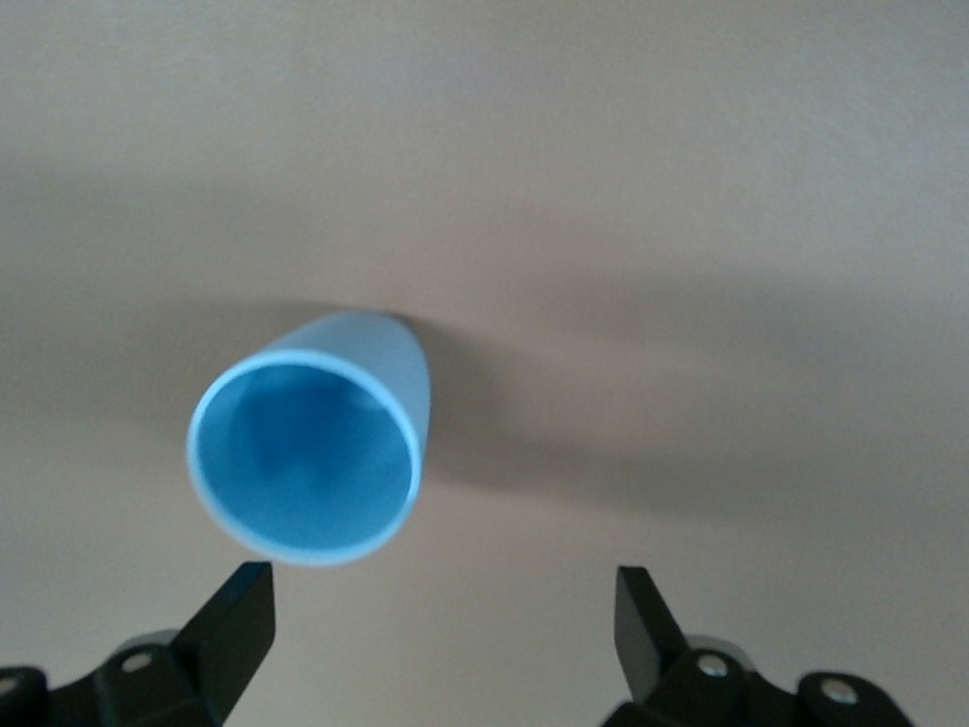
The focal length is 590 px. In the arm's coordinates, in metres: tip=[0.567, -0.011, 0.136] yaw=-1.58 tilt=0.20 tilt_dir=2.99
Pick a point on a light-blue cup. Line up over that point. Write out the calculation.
Light-blue cup: pixel (308, 438)
Where the gripper would land: (472, 397)
Offset right in the image ≈ -0.073 m
Offset up in the image ≈ -0.006 m
Image right, in the arm's axes = (cos(yaw), sin(yaw)) = (cos(-1.58), sin(-1.58)) = (-0.009, -1.000)
Image up, in the arm's axes = (-sin(yaw), cos(yaw)) = (1.000, -0.009)
Move = offset right · image right + offset up · image up = -0.073 · (-0.009, -1.000) + (-0.006) · (1.000, -0.009) = (-0.005, 0.073) m
Goal = tip + move = (0.567, -0.011) + (-0.005, 0.073) = (0.562, 0.062) m
Distance to move = √((-0.005)² + 0.073²) = 0.073 m
Lined up already (within 0.02 m)? 0.073 ≥ 0.02, so no
